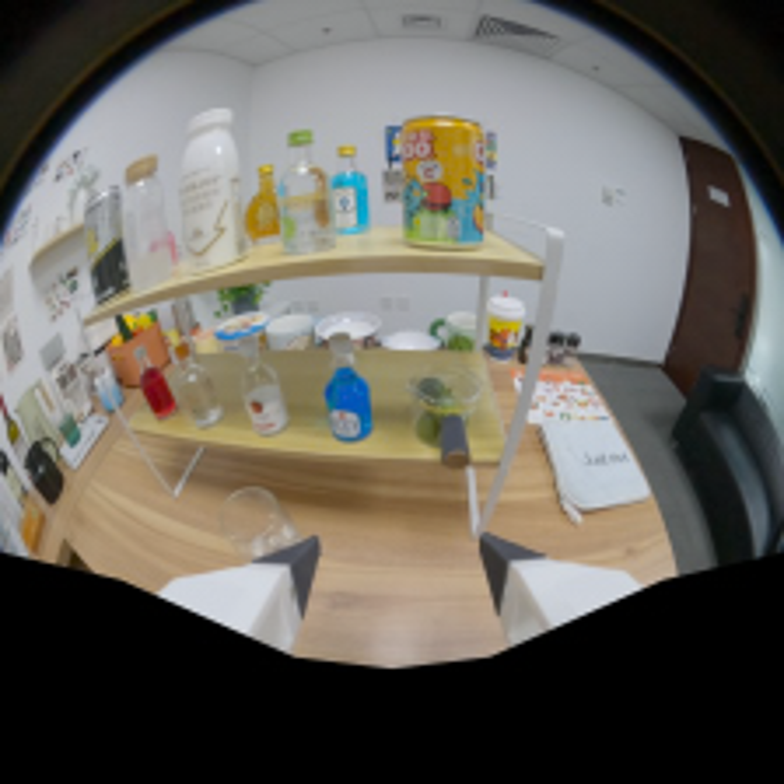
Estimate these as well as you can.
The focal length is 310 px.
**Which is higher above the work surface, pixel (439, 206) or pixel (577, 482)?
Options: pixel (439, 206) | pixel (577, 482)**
pixel (439, 206)

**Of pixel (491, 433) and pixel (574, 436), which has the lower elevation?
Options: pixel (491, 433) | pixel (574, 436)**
pixel (574, 436)

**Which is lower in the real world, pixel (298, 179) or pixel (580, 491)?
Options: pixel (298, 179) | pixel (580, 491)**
pixel (580, 491)

